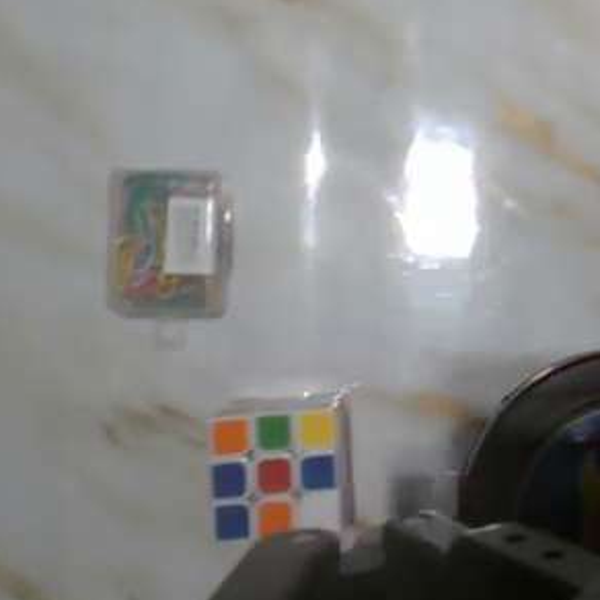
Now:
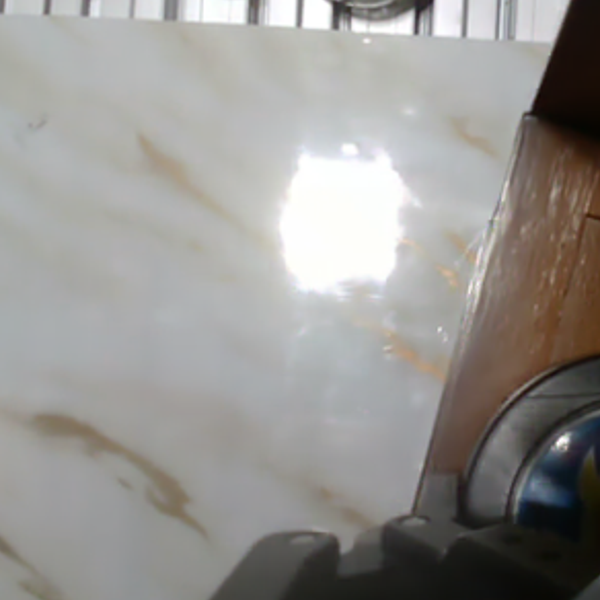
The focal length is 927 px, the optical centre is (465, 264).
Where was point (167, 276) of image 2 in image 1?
[535, 241]
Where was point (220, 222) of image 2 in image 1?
[588, 181]
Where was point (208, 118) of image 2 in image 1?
[568, 67]
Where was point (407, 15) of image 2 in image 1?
out of view
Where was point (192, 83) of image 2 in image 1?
[549, 30]
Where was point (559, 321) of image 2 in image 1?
out of view
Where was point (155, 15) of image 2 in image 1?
out of view
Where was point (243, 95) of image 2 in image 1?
out of view
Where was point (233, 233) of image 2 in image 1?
out of view
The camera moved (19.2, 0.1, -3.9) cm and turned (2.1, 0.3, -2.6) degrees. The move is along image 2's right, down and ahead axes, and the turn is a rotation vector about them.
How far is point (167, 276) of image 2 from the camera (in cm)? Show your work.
Same point in image 1: (535, 241)
Lens distortion: small
Corrected for the turn = (535, 241) rotated by (-2.1, -0.3, 2.6) degrees = (530, 278)
Disparity in x = 530 - 167 = 363 px
Pixels from centre = 530 - 465 = 65 px
Depth = (focal length * move right - pixels from centre * move ahead) / disparity = (927 * 19.2 - 65 * (-3.9)) / 363 = (17798.4 - (-253.5)) / 363 = 18051.9 / 363 = 49.7 cm
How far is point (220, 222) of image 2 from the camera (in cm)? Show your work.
Same point in image 1: (588, 181)
Lens distortion: small
Corrected for the turn = (588, 181) rotated by (-2.1, -0.3, 2.6) degrees = (586, 221)
Disparity in x = 586 - 220 = 366 px
Pixels from centre = 586 - 465 = 121 px
Depth = (focal length * move right - pixels from centre * move ahead) / disparity = (927 * 19.2 - 121 * (-3.9)) / 366 = (17798.4 - (-471.9)) / 366 = 18270.3 / 366 = 49.9 cm
